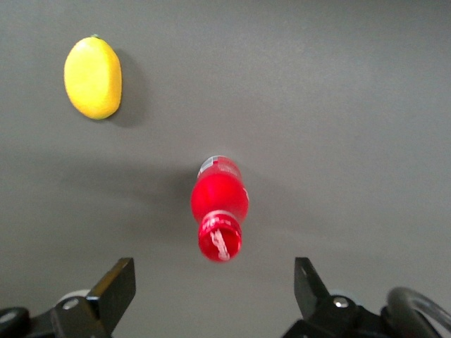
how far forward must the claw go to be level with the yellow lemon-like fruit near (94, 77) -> Approx. 13.1 cm.
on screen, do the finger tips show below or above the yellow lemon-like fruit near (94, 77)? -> Below.
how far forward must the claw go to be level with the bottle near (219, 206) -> Approx. 4.4 cm.
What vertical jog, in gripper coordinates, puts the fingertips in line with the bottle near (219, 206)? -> Up 2.1 cm.
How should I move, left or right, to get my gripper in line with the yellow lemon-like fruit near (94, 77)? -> Left.
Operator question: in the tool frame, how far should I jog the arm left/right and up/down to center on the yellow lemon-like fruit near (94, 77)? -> Left 12.5 cm; up 13.0 cm.
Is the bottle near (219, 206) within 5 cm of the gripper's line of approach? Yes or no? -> Yes.
